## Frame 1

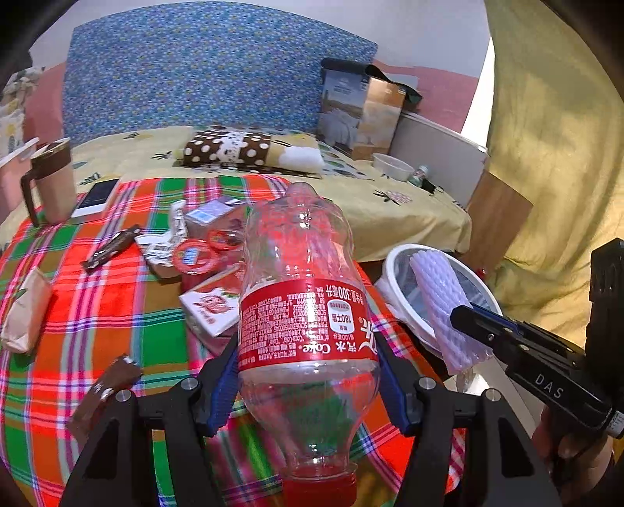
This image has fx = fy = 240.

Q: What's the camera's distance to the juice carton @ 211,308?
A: It's roughly 0.172 m from the lens.
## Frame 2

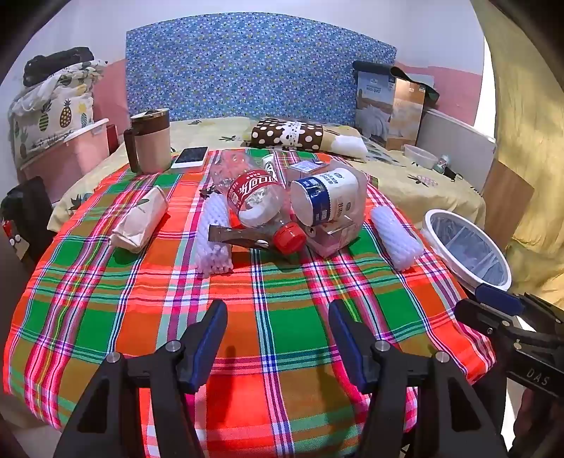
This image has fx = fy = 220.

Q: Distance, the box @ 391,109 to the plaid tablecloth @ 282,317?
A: It's about 1.340 m.
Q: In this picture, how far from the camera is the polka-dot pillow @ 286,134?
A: It's 0.764 m away.
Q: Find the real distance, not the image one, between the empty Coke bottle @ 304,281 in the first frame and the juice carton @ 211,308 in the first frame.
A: Best guess: 0.107 m.
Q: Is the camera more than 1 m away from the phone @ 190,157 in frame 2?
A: no
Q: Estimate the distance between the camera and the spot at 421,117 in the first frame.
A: The depth is 1.058 m.
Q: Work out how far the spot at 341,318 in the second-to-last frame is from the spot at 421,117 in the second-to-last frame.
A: I'd say 1.471 m.
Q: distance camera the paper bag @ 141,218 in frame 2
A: 0.209 m.
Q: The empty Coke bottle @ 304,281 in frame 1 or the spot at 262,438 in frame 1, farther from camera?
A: The spot at 262,438 in frame 1 lies farther out.
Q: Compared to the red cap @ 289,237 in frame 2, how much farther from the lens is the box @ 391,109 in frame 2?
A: Just about 0.758 m.
